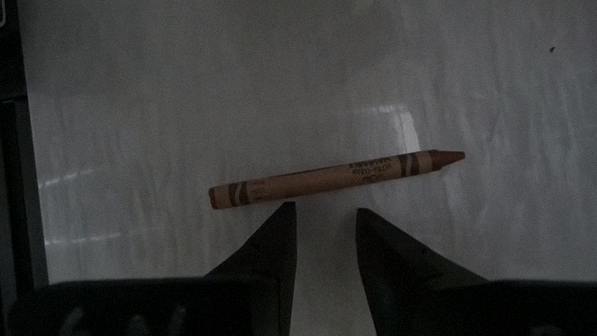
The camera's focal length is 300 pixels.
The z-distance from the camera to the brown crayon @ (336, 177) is 10.8 centimetres.
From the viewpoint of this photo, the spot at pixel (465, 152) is 10.8 centimetres away.
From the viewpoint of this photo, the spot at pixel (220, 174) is 11.1 centimetres away.
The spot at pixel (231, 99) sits 11.2 centimetres from the camera.
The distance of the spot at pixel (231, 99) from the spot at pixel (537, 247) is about 12.1 centimetres.
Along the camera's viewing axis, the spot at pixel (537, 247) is 10.5 centimetres out.
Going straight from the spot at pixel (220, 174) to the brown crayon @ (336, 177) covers 4.2 centimetres.
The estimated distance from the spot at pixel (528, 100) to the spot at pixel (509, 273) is 6.2 centimetres.
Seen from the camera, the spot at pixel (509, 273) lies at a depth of 10.4 centimetres.
